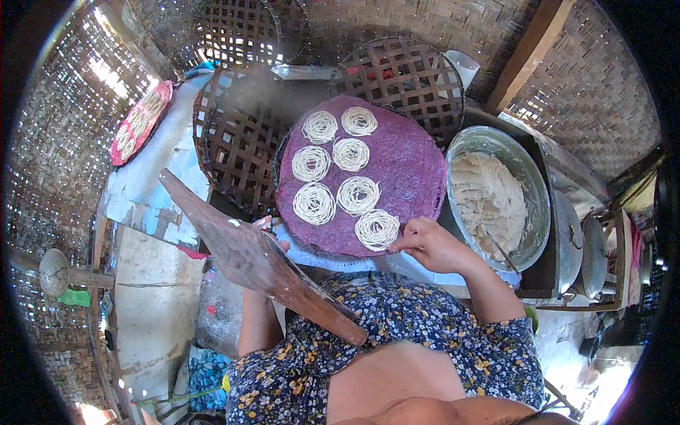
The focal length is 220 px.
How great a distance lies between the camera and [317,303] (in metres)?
0.217

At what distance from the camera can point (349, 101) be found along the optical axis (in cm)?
46.9

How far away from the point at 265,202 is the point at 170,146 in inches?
12.83

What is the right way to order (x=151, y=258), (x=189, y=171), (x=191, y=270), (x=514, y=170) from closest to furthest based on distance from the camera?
(x=189, y=171)
(x=514, y=170)
(x=151, y=258)
(x=191, y=270)

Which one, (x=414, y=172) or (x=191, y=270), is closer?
(x=414, y=172)

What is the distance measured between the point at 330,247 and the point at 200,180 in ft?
1.045

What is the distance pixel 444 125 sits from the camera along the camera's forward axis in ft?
1.816

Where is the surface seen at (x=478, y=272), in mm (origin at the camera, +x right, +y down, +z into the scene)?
(208, 88, 272)

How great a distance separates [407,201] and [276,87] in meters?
0.464

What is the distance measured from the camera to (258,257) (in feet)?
0.691

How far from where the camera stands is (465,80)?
1.552 feet

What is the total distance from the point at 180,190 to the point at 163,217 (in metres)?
0.284

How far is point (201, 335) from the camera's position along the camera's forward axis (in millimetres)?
1142

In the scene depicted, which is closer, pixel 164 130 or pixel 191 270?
pixel 164 130

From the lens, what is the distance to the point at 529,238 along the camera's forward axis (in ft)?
1.587

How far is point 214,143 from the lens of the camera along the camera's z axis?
377 mm

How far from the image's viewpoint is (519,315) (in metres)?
0.235

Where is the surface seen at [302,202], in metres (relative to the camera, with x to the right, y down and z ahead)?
(-0.071, -0.021, 0.412)

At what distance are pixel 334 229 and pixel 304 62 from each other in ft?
2.171

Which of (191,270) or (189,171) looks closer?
(189,171)

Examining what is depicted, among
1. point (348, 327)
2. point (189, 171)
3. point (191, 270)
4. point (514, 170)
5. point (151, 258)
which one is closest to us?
point (348, 327)

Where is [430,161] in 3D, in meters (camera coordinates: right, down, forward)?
(0.191, -0.112, 0.425)

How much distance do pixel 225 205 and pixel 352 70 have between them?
487mm
